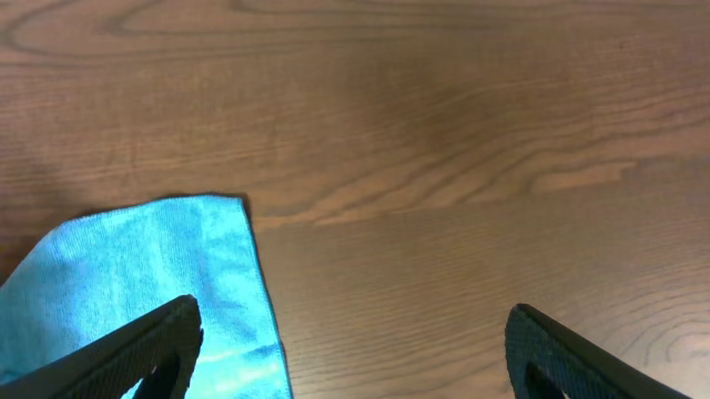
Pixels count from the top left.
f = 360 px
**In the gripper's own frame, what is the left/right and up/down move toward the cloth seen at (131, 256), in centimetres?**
You'd move 20.7 cm left and 11.7 cm down.

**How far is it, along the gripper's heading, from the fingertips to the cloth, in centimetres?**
Roughly 20.7 cm.

